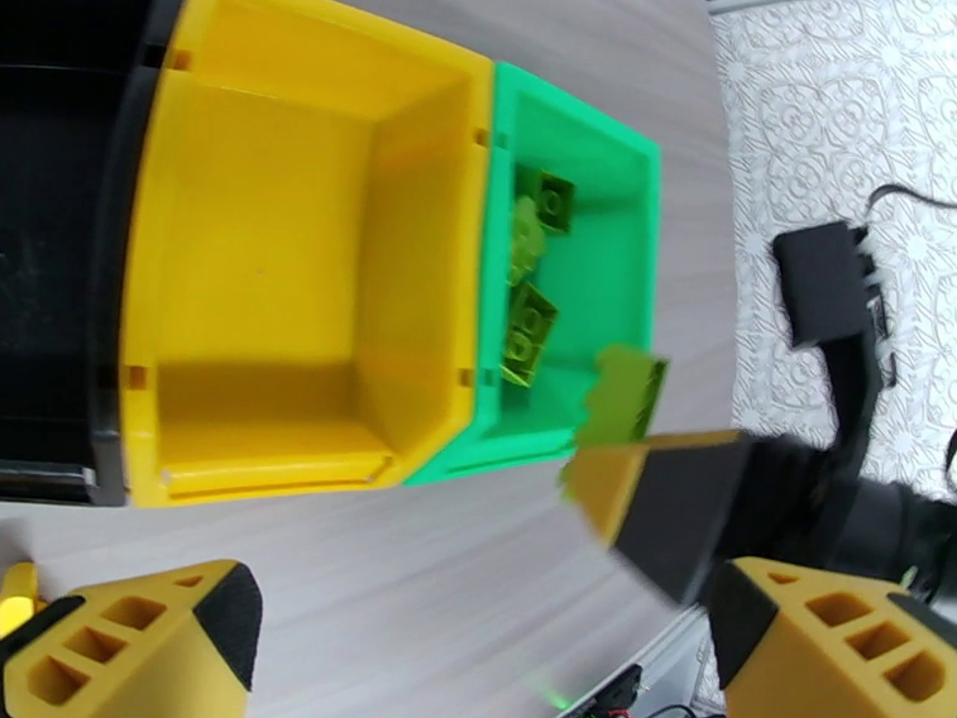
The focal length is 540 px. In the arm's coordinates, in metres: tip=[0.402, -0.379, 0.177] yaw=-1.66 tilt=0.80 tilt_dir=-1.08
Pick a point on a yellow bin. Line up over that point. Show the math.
Yellow bin: pixel (262, 231)
Where the gripper would land: (261, 463)
Gap right in the image ≈ 0.015 m
Gap up in the image ≈ 0.089 m
Image right, in the arm's axes = (cos(yaw), sin(yaw)) = (cos(-1.66), sin(-1.66)) = (-0.089, -0.996)
Image up, in the arm's axes = (-sin(yaw), cos(yaw)) = (0.996, -0.089)
Move = gap right · image right + gap up · image up = 0.015 · (-0.089, -0.996) + 0.089 · (0.996, -0.089) = (0.087, -0.023) m
Goal = tip + move = (0.402, -0.379) + (0.087, -0.023) = (0.489, -0.402) m
Distance to move = √(0.087² + (-0.023)²) = 0.090 m
Lined up to begin with (within 0.02 m)? 0.090 ≥ 0.02, so no
